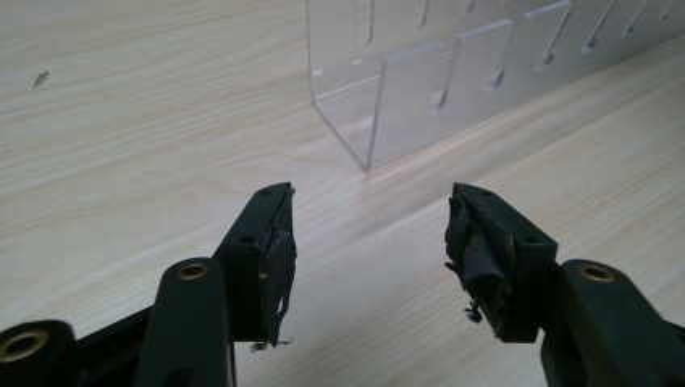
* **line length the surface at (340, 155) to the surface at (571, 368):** 16.2 centimeters
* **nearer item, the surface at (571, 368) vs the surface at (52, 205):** The surface at (571, 368)
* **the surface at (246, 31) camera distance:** 28.1 centimeters
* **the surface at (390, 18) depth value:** 20.6 centimeters
